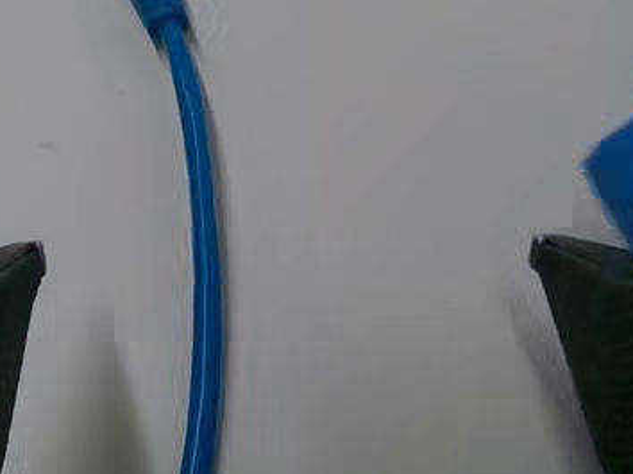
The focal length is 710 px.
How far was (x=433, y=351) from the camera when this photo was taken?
0.13 m

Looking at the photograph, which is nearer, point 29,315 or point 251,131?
point 29,315

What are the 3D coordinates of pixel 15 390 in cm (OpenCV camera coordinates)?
(-3.8, 2.0, 8.5)

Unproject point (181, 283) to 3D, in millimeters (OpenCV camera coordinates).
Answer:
(-26, 9, 133)

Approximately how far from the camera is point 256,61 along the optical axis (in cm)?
16.2

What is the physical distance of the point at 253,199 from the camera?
144 mm

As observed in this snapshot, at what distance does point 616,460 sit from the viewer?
8.7cm

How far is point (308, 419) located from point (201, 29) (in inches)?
3.72

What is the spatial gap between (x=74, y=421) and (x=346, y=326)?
0.05 metres

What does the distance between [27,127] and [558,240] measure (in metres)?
0.11

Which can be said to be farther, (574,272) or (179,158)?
(179,158)

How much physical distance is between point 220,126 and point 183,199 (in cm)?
2.0

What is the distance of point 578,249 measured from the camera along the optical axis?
0.10 metres

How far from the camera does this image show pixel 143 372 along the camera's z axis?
12.4cm

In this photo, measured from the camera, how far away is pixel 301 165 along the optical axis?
149 millimetres

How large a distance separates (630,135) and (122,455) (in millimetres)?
97

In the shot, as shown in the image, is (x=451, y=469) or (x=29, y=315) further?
(x=451, y=469)

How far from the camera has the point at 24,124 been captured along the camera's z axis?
14.7 centimetres

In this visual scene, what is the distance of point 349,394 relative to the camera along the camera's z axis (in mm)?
127

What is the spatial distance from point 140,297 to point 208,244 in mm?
16

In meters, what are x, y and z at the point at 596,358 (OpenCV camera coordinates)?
(0.034, 0.015, 0.092)
